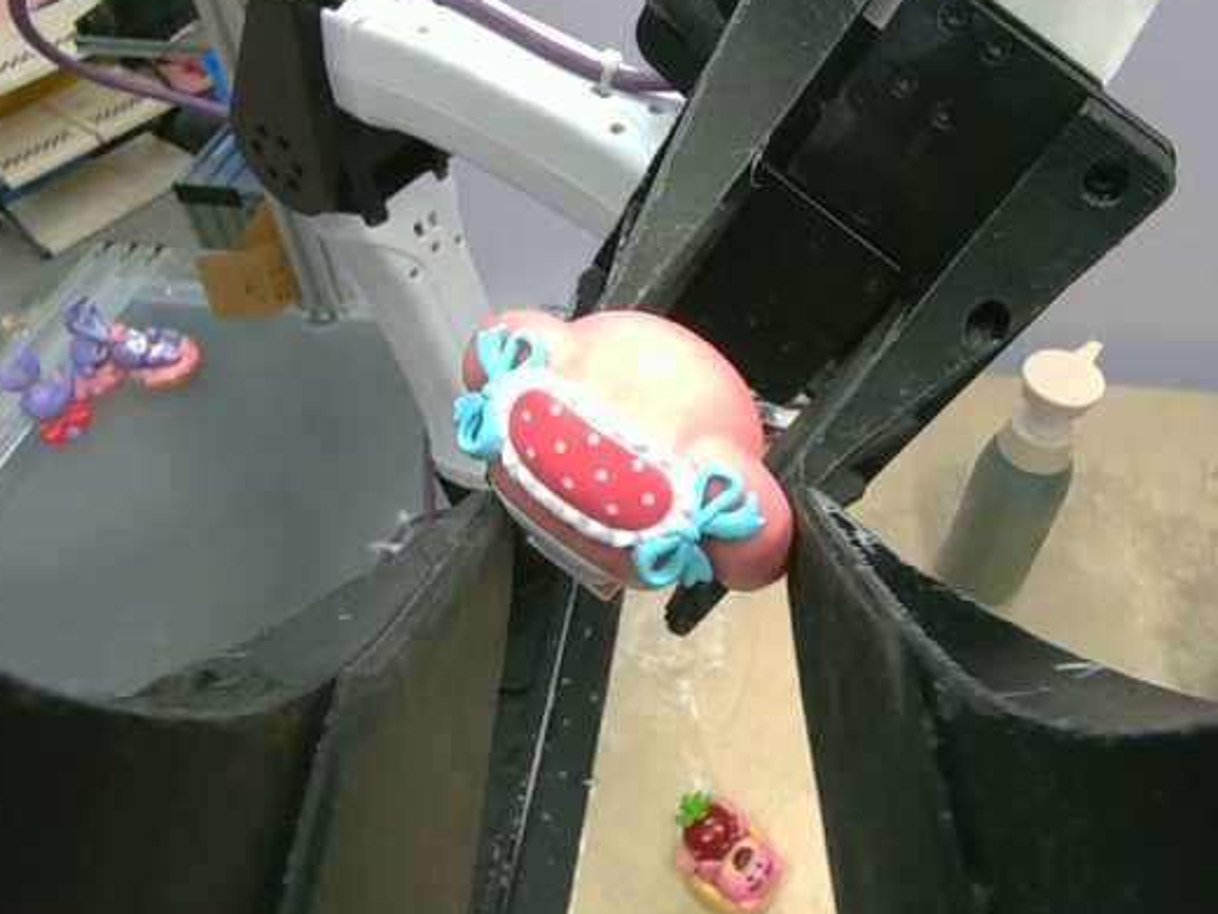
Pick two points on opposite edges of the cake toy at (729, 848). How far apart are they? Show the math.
Real size: about 5.1 cm
Endpoints: (690, 888), (753, 825)
Apparent size = sqrt((753 - 690)^2 + (888 - 825)^2) = 89 px
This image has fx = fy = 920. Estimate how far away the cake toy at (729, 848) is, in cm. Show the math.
Depth = focal length * real size / apparent size = 920 * 5.1 / 89 = 52.7 cm
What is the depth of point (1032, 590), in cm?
68.3
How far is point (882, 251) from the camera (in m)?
0.201
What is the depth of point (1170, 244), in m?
0.747
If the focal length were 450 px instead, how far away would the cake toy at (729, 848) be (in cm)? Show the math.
Depth = focal length * real size / apparent size = 450 * 5.1 / 89 = 25.8 cm
